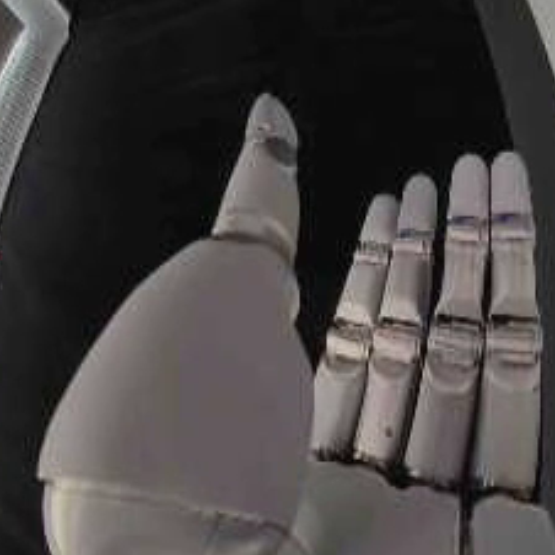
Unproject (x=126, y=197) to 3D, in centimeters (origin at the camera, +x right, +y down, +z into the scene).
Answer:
(-44.3, -18.6, 90.7)

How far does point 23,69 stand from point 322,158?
1914 millimetres

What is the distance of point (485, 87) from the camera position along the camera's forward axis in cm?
56.0

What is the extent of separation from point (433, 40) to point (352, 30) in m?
0.203

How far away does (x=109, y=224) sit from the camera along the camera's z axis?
0.910 metres

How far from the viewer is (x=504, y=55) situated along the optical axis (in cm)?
24.8

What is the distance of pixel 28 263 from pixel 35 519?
2.453 feet

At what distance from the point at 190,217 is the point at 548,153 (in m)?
0.719

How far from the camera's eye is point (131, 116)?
1.017m

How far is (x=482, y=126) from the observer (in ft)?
1.792

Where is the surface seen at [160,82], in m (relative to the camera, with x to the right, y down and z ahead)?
(-0.391, -0.521, 1.001)

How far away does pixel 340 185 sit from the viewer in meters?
0.639

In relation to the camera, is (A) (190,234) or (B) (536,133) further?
(A) (190,234)

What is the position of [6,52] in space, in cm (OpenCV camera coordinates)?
(-154.5, -101.2, 135.2)

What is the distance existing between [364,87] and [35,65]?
195.4 cm

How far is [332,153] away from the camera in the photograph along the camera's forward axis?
0.664m

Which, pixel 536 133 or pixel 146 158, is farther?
pixel 146 158

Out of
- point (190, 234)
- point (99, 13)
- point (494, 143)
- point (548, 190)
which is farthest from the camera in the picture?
point (99, 13)

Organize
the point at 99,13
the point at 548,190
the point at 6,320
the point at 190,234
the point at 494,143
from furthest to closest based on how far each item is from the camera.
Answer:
the point at 99,13, the point at 6,320, the point at 190,234, the point at 494,143, the point at 548,190

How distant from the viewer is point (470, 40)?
0.595 metres

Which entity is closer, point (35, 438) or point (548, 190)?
point (548, 190)

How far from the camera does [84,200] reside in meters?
1.007

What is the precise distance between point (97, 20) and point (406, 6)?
5.433ft
